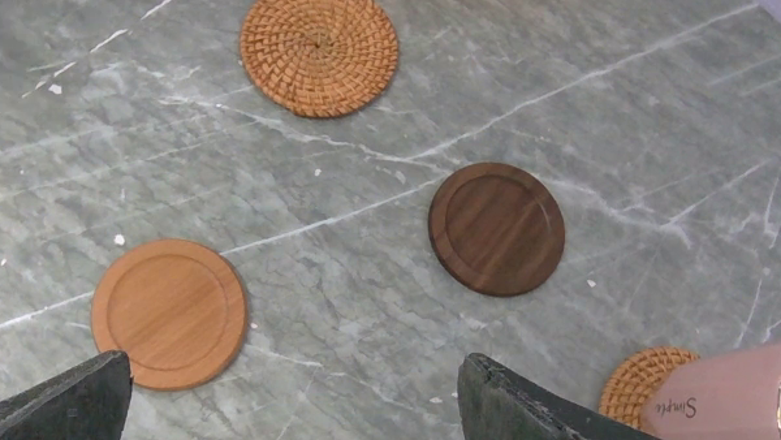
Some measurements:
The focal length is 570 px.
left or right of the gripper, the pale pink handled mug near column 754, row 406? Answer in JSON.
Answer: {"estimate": "right"}
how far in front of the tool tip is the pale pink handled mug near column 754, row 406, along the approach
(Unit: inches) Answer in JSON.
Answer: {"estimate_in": 1.5}
